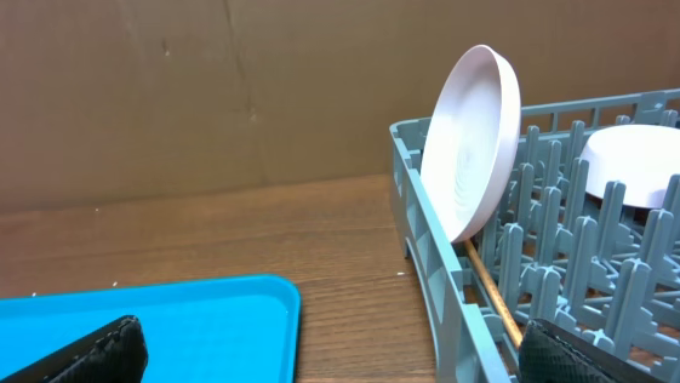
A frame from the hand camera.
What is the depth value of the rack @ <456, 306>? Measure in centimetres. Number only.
22.1
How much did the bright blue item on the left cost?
The photo doesn't show what it cost, so I can't tell.
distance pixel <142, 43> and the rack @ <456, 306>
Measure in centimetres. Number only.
55.3
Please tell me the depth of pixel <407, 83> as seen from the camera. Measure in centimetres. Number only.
57.4
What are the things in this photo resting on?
A brown wooden surface
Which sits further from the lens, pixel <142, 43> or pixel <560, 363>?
pixel <142, 43>
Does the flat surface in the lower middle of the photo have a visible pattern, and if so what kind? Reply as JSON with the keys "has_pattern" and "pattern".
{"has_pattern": true, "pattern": "wood grain"}
